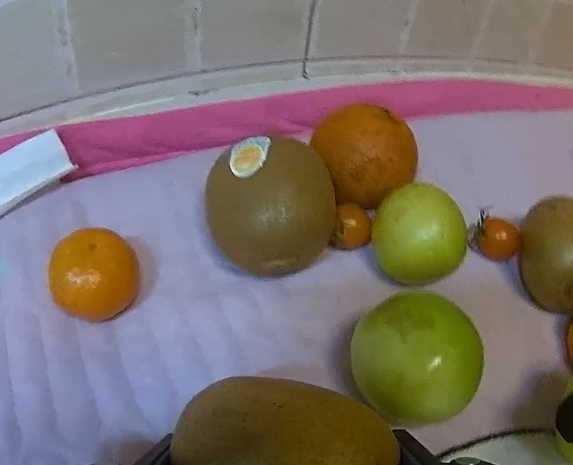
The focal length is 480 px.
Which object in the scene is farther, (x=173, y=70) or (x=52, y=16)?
(x=173, y=70)

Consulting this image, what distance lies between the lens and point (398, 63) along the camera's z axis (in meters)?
0.345

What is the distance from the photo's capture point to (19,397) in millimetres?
155

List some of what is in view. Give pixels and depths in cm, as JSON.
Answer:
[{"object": "lone mandarin", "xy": [94, 274], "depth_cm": 18.1}, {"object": "quilted lilac mat", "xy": [39, 391], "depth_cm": 16.0}, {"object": "stickered kiwi", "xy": [271, 205], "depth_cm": 20.1}, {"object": "pale green apple", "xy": [419, 234], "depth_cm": 20.8}, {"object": "brown kiwi", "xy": [284, 462], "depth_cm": 10.5}, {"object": "white tag", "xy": [17, 182], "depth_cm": 22.3}]

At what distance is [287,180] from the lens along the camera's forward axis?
20.5 centimetres

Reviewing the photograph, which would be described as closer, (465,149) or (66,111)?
(66,111)

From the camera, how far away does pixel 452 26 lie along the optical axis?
33.7cm

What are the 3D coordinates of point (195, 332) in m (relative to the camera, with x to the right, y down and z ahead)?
(-0.038, 0.041, 0.194)

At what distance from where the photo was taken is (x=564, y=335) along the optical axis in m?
0.216

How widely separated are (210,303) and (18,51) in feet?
0.589

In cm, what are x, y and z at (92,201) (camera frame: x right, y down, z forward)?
(-10.1, -1.9, 24.0)

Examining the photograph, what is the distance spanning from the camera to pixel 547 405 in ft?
0.614

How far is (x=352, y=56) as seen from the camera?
12.86 inches

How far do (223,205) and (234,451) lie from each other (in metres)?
0.119

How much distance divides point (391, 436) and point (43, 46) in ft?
0.841

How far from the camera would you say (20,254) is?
20.5 cm

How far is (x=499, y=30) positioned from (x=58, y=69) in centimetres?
33.1
